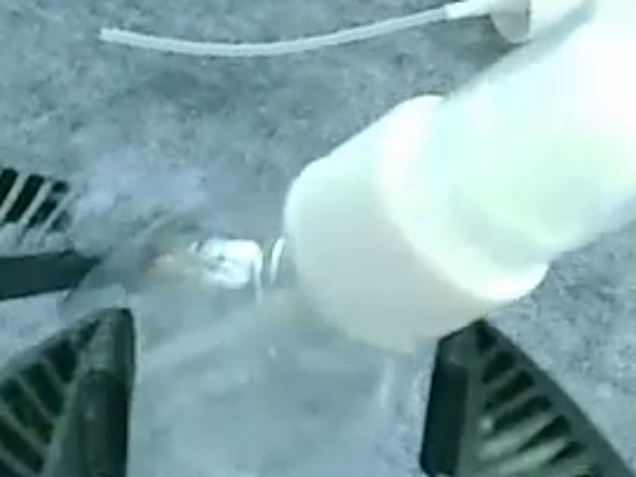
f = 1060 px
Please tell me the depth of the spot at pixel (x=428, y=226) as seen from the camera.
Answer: ~10.6 centimeters
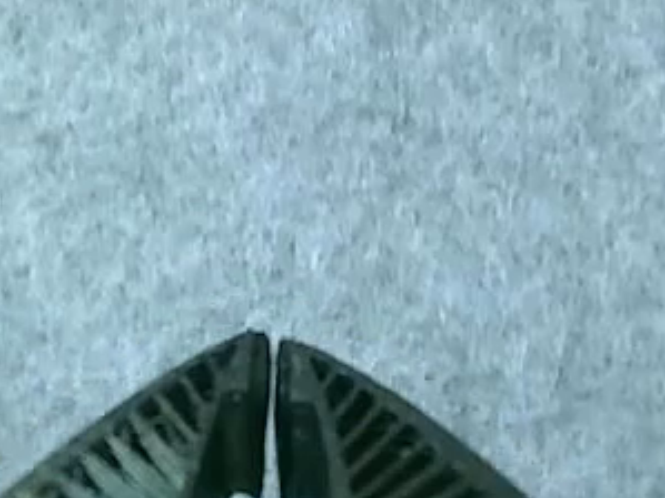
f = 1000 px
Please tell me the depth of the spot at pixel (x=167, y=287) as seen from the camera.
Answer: ~18.0 centimeters
